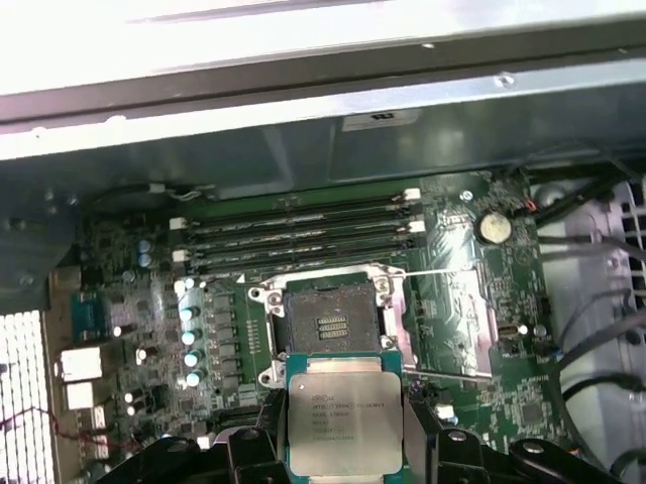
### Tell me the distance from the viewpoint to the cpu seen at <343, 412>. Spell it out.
fifteen centimetres

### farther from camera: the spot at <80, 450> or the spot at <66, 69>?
the spot at <66, 69>

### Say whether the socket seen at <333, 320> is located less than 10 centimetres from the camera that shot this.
no

